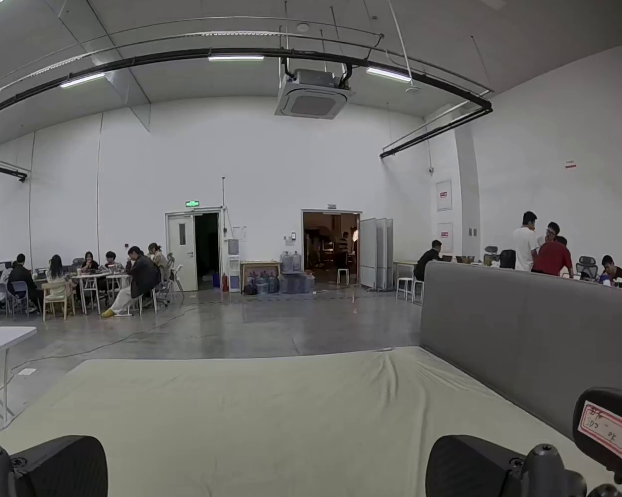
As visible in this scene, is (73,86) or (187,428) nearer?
(187,428)

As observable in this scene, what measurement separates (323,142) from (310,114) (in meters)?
2.66

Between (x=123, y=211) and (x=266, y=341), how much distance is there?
16.870ft

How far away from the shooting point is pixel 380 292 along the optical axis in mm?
6427

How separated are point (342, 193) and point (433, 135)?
2.63m

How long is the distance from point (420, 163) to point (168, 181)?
6547mm

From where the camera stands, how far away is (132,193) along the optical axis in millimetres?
5795

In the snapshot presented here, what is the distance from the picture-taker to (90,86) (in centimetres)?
425.5

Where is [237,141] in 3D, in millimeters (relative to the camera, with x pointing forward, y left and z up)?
(6490, 1685, 2662)

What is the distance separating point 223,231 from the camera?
253.99 inches

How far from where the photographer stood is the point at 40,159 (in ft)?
16.35

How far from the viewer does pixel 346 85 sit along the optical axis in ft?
12.21

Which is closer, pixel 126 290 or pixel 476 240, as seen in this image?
pixel 126 290

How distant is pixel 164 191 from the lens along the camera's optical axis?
604.0 centimetres

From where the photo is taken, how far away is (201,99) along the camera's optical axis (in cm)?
624.8

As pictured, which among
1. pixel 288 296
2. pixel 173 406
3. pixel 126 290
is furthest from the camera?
pixel 288 296

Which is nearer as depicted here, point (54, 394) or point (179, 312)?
point (54, 394)

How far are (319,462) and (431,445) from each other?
0.36 m

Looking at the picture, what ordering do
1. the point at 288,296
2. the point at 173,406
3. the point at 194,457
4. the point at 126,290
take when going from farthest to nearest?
1. the point at 288,296
2. the point at 126,290
3. the point at 173,406
4. the point at 194,457

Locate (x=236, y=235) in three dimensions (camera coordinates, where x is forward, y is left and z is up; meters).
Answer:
(6.523, 1.729, 0.342)

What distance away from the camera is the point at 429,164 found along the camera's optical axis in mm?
7476

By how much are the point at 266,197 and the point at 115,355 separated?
504.6 centimetres

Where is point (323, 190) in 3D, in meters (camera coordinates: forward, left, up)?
(6.994, -0.334, 1.455)
